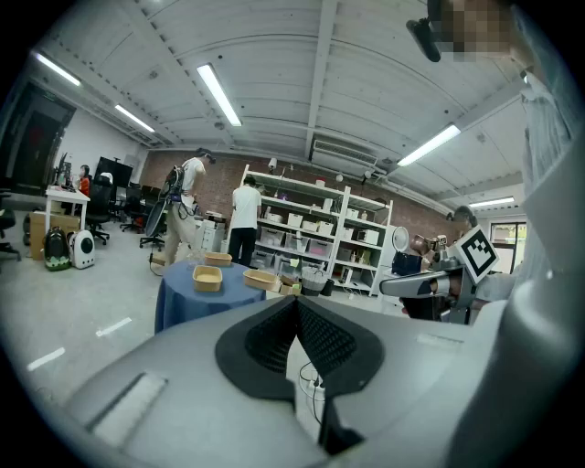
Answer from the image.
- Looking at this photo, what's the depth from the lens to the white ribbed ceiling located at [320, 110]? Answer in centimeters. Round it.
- Depth: 171 cm.
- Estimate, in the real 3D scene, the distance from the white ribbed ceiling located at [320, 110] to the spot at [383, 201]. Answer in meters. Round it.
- Just about 2.01 m.
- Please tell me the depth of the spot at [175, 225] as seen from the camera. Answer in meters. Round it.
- Looks like 1.29 m.
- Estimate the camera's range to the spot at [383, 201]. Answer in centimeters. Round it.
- 243 cm or so.
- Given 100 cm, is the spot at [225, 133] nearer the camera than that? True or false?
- false
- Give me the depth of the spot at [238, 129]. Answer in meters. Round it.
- Close to 2.52 m.
